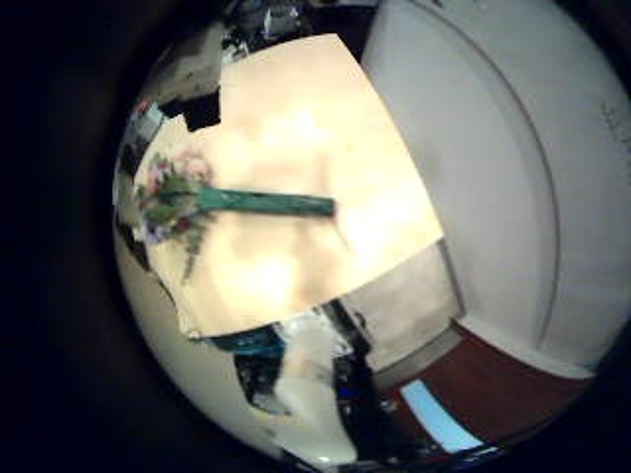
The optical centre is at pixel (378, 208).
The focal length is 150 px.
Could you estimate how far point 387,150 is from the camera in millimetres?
307

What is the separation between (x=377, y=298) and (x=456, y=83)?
1.363 m

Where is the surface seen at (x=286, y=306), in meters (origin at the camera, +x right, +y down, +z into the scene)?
(-0.179, 0.191, 0.223)

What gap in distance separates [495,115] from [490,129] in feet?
0.212

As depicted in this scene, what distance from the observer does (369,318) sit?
3.139 feet

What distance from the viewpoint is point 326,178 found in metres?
0.268

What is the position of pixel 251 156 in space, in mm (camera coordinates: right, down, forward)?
(-256, -104, 228)

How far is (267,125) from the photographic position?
0.784 feet

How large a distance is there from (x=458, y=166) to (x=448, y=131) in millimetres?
191

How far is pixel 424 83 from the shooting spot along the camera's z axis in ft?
2.026

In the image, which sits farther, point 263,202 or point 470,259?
point 470,259

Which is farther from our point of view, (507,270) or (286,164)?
(507,270)

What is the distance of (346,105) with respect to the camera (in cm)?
29.0

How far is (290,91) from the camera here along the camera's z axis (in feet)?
0.837

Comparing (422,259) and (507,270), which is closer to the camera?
(507,270)

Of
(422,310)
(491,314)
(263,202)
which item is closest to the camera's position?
(263,202)

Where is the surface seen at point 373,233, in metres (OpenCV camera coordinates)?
(-0.010, 0.049, 0.284)

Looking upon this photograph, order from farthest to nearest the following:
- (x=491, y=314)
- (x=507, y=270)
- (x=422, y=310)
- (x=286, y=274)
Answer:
(x=422, y=310) > (x=491, y=314) > (x=507, y=270) > (x=286, y=274)

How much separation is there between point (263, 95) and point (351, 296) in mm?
1143

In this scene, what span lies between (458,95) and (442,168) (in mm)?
413

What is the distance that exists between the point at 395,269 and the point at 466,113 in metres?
1.046

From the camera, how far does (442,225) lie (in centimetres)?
103.5

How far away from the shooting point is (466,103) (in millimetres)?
492
